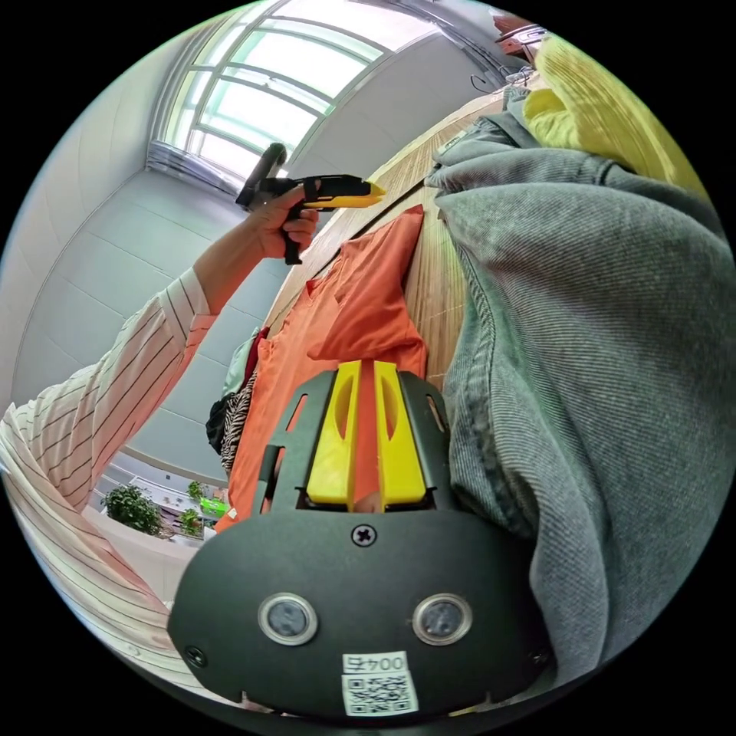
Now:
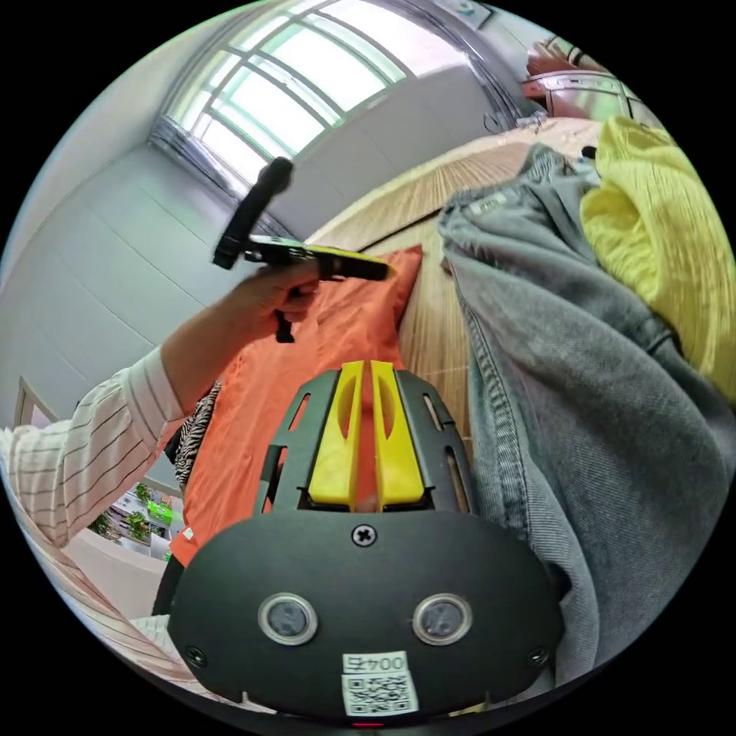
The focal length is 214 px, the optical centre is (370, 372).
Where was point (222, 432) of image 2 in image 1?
[260, 413]
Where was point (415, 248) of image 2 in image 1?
[416, 208]
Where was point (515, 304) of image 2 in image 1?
[474, 211]
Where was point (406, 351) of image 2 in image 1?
[412, 303]
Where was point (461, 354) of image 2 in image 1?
[460, 294]
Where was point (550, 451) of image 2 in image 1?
[536, 345]
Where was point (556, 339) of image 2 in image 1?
[503, 218]
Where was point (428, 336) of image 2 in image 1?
[430, 284]
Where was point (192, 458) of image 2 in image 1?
[236, 444]
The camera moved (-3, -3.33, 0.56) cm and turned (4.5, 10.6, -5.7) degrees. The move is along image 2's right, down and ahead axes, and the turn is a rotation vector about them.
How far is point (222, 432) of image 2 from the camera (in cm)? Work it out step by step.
In image 1: (260, 413)
Lens distortion: too large to triangulate
Depth by eye ≈ 42.9 cm
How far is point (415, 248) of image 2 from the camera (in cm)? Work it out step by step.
In image 1: (416, 208)
Lens distortion: too large to triangulate
Depth by eye ≈ 30.4 cm
